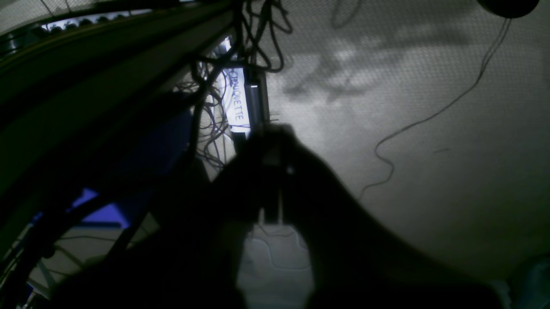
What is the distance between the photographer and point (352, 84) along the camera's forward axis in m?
0.659

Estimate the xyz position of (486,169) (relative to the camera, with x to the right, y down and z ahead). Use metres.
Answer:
(0.717, 0.050, 0.792)

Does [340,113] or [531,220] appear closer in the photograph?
[340,113]

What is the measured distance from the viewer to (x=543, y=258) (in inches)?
39.27

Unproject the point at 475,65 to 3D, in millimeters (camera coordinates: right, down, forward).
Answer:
(527, -236, 615)

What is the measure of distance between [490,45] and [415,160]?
1.198 ft

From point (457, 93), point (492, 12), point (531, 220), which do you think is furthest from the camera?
point (531, 220)

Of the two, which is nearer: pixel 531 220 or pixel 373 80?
pixel 373 80

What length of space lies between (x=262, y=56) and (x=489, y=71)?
1.995ft

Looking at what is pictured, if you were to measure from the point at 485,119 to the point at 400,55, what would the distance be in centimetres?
34.6

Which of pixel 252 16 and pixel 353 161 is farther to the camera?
pixel 353 161

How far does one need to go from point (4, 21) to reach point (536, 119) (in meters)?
1.550

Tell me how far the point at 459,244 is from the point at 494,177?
0.374 meters

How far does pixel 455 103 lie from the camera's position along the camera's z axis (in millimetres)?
672

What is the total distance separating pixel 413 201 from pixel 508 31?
0.578 m

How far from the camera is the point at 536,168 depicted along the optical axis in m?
0.780

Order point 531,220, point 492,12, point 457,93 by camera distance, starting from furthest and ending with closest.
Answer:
point 531,220, point 457,93, point 492,12

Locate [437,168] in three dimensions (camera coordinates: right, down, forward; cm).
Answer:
(55.2, 4.6, 80.1)

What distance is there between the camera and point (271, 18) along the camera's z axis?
58.0cm

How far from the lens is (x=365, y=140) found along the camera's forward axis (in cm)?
75.6

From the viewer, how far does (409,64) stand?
621mm

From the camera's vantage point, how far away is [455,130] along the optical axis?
2.362ft

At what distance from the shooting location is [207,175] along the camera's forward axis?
85.4 cm
